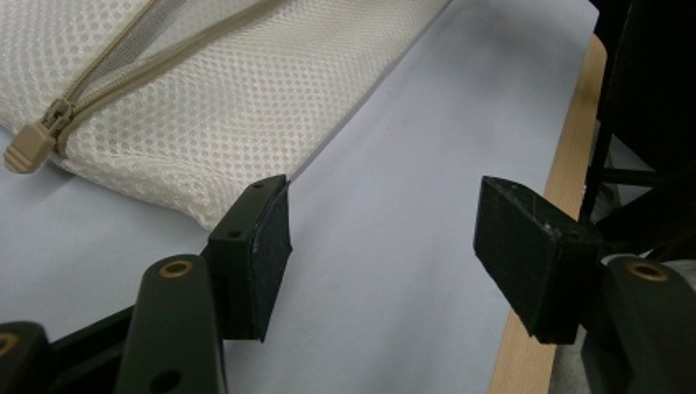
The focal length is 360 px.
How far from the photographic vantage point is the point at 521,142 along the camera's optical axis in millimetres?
225

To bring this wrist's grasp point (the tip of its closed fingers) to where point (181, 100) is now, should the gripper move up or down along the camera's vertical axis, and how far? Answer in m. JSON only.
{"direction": "up", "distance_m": 0.040}

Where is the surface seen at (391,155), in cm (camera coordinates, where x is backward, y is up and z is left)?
(-18.4, 2.2, -2.2)

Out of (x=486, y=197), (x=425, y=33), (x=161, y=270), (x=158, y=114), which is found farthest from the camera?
(x=425, y=33)

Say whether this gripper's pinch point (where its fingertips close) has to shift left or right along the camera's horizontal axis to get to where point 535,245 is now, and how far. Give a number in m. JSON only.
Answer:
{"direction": "right", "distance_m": 0.031}

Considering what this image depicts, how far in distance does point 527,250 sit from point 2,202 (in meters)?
0.158

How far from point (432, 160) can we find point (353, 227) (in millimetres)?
63

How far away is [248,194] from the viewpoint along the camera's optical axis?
3.66 inches

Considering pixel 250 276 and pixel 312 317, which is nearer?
pixel 250 276

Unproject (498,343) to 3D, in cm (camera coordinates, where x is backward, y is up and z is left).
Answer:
(-16.3, -6.7, -6.9)

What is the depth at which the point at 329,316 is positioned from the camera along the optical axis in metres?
0.141

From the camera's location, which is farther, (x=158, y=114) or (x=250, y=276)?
(x=158, y=114)

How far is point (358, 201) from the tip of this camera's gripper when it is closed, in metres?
0.055

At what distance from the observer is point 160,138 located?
0.439 ft

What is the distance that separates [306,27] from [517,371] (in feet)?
0.683

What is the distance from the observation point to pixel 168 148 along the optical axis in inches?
5.33

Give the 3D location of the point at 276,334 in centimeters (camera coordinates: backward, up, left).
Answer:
(-13.2, -5.1, 2.7)

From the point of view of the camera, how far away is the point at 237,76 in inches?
6.25

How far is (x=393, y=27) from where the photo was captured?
0.217 metres

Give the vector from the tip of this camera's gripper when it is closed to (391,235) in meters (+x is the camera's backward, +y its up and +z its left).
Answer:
(-0.054, -0.016, -0.010)

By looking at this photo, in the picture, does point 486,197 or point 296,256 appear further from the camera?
point 296,256

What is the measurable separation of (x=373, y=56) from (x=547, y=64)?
16.1cm

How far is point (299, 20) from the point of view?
0.191 m

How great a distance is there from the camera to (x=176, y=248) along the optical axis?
0.130 m

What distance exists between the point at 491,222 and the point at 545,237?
2.2 cm

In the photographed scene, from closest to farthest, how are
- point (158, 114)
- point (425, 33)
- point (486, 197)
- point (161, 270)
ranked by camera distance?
point (161, 270) < point (486, 197) < point (158, 114) < point (425, 33)
